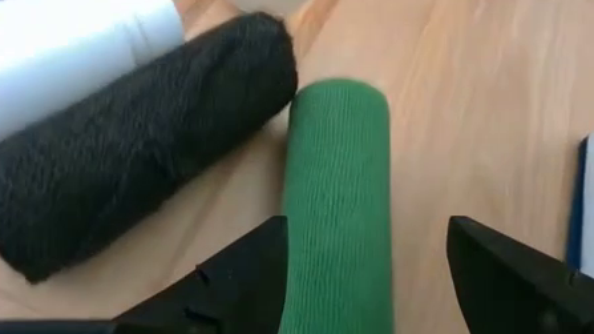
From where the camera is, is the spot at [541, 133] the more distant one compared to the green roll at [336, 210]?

Yes

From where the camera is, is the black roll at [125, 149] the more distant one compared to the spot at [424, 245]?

No

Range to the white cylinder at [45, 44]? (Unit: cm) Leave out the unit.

12.6

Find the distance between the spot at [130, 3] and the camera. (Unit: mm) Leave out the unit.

138

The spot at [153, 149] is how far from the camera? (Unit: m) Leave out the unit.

0.123

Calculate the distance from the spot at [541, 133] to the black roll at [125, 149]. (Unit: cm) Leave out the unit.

18.8

